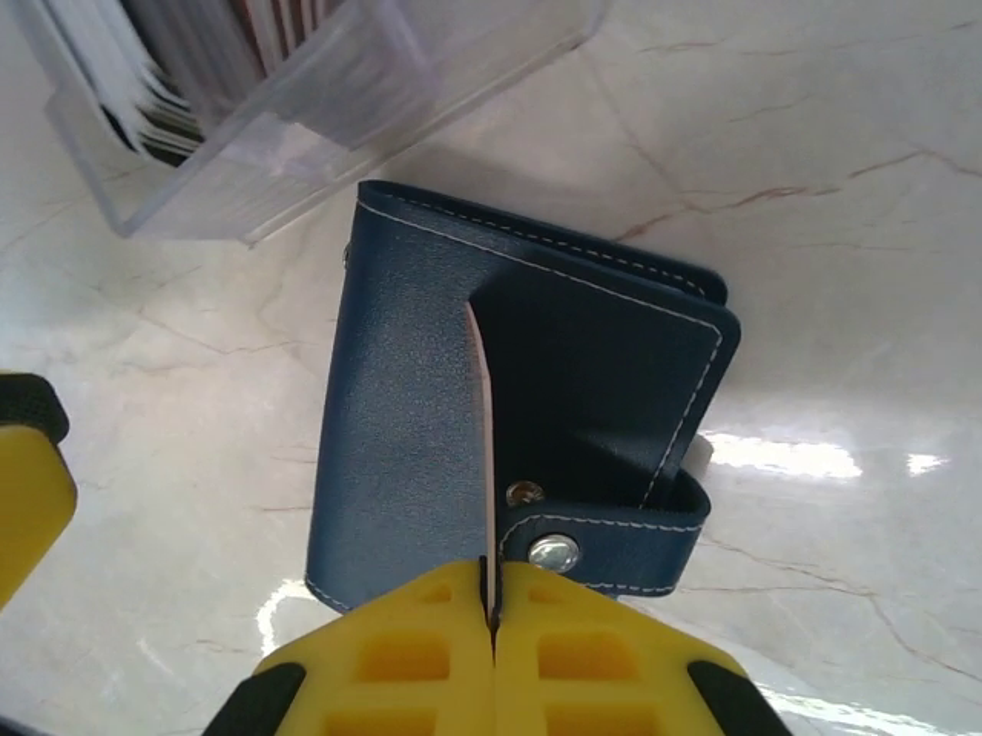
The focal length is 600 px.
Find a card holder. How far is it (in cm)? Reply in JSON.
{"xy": [611, 338], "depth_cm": 10.9}
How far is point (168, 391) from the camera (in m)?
0.177
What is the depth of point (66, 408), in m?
0.198
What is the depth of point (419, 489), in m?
0.133
